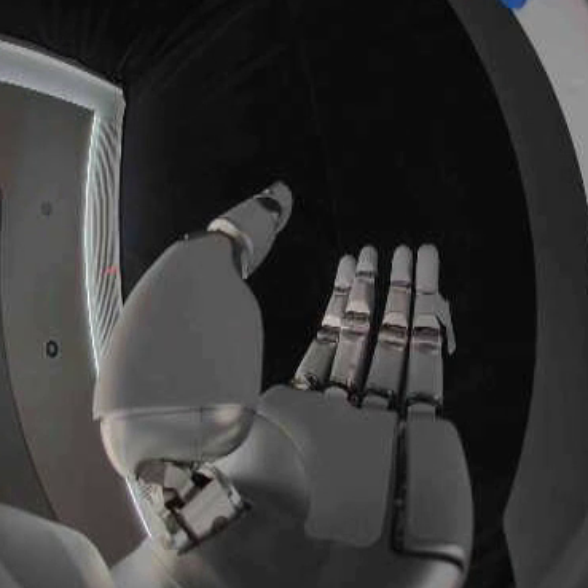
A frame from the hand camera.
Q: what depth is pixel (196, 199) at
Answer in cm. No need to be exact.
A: approx. 73 cm
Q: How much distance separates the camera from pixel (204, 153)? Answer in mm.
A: approx. 709 mm
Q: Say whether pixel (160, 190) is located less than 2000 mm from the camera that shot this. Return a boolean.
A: true
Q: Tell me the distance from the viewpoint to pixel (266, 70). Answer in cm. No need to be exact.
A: approx. 58 cm
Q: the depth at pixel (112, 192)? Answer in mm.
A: approx. 1021 mm
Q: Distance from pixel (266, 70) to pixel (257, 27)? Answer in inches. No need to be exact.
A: approx. 9 in
